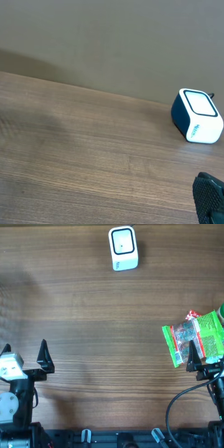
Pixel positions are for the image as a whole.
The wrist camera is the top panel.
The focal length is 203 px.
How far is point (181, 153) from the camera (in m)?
0.43
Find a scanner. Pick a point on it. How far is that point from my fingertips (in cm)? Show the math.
Where the fingertips would meet: at (92, 184), depth ≈ 9.5 cm
Scanner: at (198, 116), depth ≈ 45.7 cm
Ahead = object depth − fingertip depth = 45.7 − 9.5 = 36.2 cm
Right of the fingertips ≈ 23.6 cm
Down from the fingertips ≈ -2.4 cm
Straight-line distance = √(ahead² + right² + down²) = √(36.2² + 23.6² + (-2.4)²) = 43.3 cm
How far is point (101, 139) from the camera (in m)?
0.42
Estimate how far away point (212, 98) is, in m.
0.63
